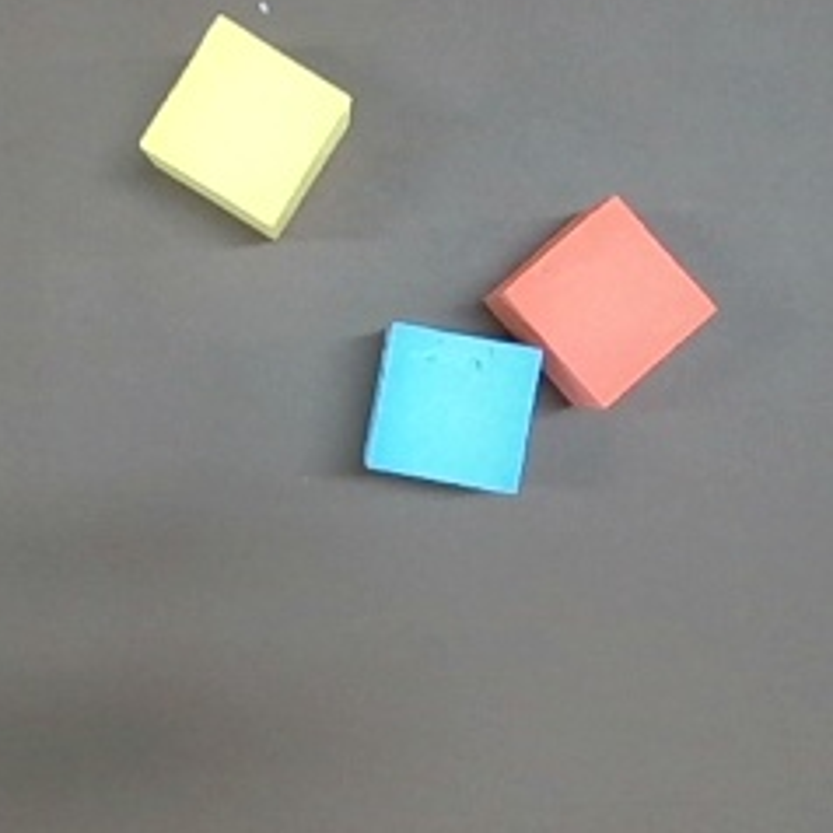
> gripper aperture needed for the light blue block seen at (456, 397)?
roughly 0.06 metres
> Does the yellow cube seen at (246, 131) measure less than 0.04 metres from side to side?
no
